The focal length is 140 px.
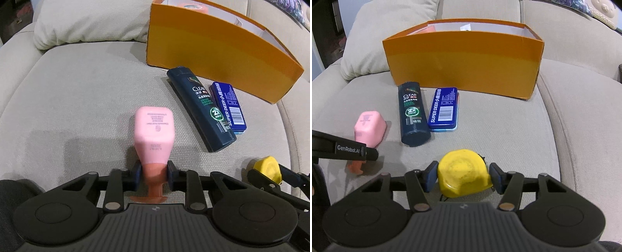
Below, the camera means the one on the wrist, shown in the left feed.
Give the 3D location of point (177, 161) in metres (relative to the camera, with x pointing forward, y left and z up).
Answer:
(0.169, -0.025, -0.037)

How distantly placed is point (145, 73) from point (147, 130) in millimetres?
140

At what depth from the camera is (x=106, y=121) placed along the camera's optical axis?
189 millimetres

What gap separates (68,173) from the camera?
155mm

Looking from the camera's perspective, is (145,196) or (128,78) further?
(128,78)

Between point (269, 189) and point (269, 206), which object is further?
point (269, 189)

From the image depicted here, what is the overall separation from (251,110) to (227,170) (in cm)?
12.7

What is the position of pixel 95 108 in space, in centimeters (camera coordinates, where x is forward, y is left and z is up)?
(19.8, 8.9, 3.3)

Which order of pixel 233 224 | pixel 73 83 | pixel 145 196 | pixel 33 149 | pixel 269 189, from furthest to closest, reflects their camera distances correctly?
pixel 73 83 → pixel 33 149 → pixel 145 196 → pixel 269 189 → pixel 233 224

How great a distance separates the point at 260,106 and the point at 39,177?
390mm

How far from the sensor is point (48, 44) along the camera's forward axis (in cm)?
28.2

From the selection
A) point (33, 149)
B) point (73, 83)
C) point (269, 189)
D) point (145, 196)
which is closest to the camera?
point (269, 189)

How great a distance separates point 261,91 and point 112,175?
28.6cm

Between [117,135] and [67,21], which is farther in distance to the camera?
[67,21]

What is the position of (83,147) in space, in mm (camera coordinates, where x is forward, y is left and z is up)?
(171, 94, -21)

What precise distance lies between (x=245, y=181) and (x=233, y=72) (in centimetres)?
17.2

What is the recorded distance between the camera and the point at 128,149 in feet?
0.568

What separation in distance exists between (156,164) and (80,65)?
25.2cm

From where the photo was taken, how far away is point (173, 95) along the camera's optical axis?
8.36 inches

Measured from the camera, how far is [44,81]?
0.227m

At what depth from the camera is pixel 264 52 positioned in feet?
0.496

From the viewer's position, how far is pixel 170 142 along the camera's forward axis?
0.132 m

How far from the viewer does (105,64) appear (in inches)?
9.61
